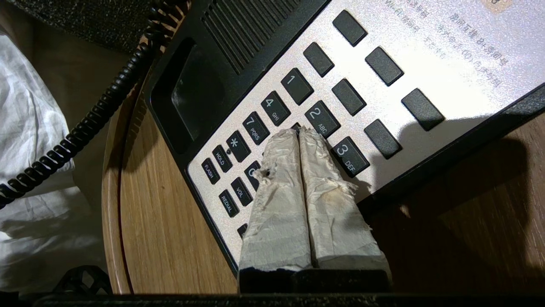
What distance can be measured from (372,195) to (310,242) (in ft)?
0.154

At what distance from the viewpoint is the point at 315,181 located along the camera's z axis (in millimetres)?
91

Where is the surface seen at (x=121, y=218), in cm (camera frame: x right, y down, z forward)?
(-14.4, 6.0, 26.7)

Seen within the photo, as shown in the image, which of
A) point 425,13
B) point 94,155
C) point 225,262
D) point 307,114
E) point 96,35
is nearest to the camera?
point 425,13

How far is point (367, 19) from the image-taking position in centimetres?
10.9

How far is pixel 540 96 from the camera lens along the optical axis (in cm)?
8.3

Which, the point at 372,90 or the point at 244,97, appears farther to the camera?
the point at 244,97

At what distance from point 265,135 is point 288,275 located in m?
0.080

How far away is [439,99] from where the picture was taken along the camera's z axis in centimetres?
9.7

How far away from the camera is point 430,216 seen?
14.0 cm

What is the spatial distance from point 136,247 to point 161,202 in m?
0.058

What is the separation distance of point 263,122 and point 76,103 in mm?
356

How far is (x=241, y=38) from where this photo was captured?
14.5cm

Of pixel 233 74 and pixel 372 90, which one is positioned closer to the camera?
pixel 372 90

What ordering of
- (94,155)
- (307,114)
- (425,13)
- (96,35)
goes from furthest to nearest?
(94,155)
(96,35)
(307,114)
(425,13)

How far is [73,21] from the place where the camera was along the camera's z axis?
320 mm

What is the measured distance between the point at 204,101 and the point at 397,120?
0.378 feet

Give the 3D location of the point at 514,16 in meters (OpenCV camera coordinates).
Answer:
(0.078, -0.044, 0.086)

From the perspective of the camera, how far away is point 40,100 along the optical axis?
0.330 metres

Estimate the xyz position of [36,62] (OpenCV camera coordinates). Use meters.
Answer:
(-0.288, -0.116, 0.339)

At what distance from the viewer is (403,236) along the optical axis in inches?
5.75

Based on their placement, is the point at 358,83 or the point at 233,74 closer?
the point at 358,83

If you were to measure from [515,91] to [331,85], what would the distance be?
2.45 inches
